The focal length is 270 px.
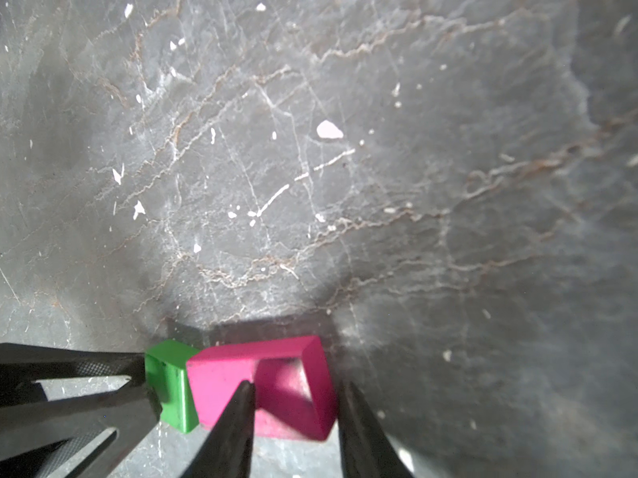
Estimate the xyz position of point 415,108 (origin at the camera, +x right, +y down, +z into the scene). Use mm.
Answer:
(27, -35, 78)

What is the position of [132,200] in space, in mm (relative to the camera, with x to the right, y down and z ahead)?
(-100, -19, 137)

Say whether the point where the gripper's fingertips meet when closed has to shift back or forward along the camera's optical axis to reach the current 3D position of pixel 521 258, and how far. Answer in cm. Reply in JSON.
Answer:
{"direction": "back", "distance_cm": 2.2}

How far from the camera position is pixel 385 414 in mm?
92

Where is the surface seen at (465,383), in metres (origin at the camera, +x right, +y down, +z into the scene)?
(0.042, 0.039, 0.081)

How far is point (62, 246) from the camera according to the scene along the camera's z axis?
0.176 meters

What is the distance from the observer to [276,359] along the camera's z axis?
8.7cm

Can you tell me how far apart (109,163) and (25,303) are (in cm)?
18.4

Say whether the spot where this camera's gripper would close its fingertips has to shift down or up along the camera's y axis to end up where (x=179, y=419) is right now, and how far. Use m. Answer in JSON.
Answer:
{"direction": "down", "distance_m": 0.024}

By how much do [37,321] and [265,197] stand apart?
25.6cm

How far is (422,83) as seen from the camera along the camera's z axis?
0.253 ft

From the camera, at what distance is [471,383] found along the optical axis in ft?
0.265

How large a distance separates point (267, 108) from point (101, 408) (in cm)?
12.2

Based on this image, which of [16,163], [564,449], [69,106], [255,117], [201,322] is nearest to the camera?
[564,449]

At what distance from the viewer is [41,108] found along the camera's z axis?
0.550ft

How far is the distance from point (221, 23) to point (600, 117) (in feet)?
0.391

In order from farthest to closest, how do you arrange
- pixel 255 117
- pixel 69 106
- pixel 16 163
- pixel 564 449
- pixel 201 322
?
pixel 16 163 > pixel 69 106 > pixel 201 322 > pixel 255 117 > pixel 564 449

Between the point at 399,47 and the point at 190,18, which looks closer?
the point at 399,47

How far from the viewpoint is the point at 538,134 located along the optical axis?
0.069m

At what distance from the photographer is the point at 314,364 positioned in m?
0.089

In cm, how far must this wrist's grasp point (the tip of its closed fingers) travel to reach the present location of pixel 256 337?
2.9

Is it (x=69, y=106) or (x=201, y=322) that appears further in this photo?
(x=69, y=106)

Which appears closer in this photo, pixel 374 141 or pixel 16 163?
pixel 374 141

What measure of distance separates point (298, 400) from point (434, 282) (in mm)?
54

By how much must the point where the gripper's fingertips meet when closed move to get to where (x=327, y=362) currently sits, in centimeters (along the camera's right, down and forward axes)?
(0.9, -0.9, 0.4)

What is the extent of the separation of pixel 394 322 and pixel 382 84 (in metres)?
0.068

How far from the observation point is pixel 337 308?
9.5cm
